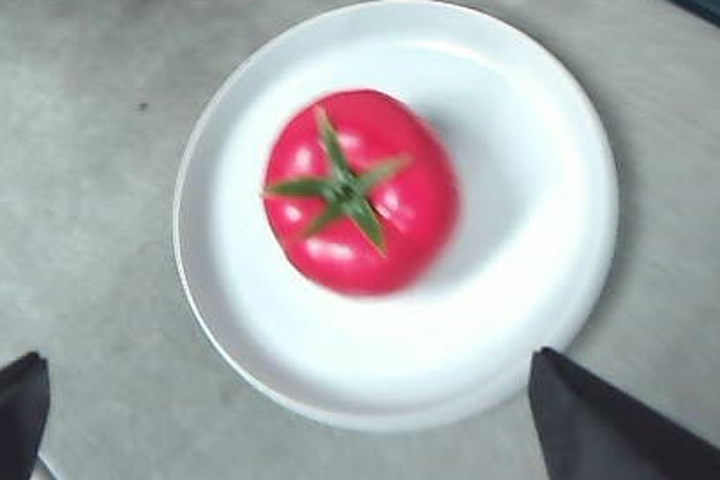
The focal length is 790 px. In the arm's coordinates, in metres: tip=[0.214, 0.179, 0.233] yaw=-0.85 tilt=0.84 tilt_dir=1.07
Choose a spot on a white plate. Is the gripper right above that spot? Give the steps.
White plate: at (422, 355)
Where the gripper would land: (480, 470)
Gap right in the picture ≈ -0.018 m
Gap up in the picture ≈ 0.043 m
Picture right, in the arm's axes = (cos(yaw), sin(yaw)) = (cos(-0.85), sin(-0.85)) = (0.660, -0.751)
Picture up, in the arm's axes = (-sin(yaw), cos(yaw)) = (0.751, 0.660)
Move = gap right × picture right + gap up × picture up = -0.018 × (0.660, -0.751) + 0.043 × (0.751, 0.660) = (0.020, 0.042) m
New position = tip + move = (0.214, 0.179) + (0.020, 0.042) = (0.234, 0.221) m
Distance to move = √(0.020² + 0.042²) = 0.047 m
Lined up (within 0.02 m)? 0.047 ≥ 0.02, so no
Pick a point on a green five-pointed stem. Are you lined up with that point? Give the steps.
Green five-pointed stem: at (343, 187)
Where the gripper would land: (480, 470)
Gap right in the picture ≈ -0.032 m
Gap up in the picture ≈ 0.093 m
Picture right, in the arm's axes = (cos(yaw), sin(yaw)) = (cos(-0.85), sin(-0.85)) = (0.660, -0.751)
Picture up, in the arm's axes = (-sin(yaw), cos(yaw)) = (0.751, 0.660)
Move = gap right × picture right + gap up × picture up = -0.032 × (0.660, -0.751) + 0.093 × (0.751, 0.660) = (0.049, 0.085) m
New position = tip + move = (0.214, 0.179) + (0.049, 0.085) = (0.263, 0.264) m
Distance to move = √(0.049² + 0.085²) = 0.098 m
Lined up (within 0.02 m)? 0.098 ≥ 0.02, so no
